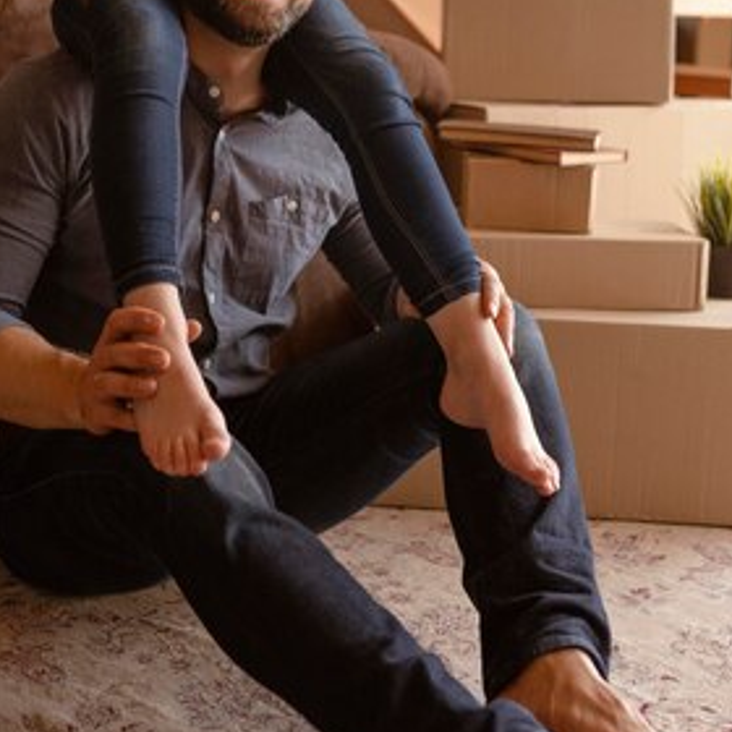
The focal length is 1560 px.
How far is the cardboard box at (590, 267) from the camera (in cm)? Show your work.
Opposite edges: (477, 252), (708, 252)
Real size ≈ 30.8 cm
Size in pixels = 708 - 477 = 231 px
Distance = focal length × real size / size in pixels = 1560 × 30.8 / 231 = 208.0 cm
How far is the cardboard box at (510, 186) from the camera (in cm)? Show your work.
Opposite edges: (442, 168), (597, 177)
Real size ≈ 21.1 cm
Size in pixels = √((597 - 442)² + (177 - 168)²) = 155 px
Distance = focal length × real size / size in pixels = 1560 × 21.1 / 155 = 212.4 cm
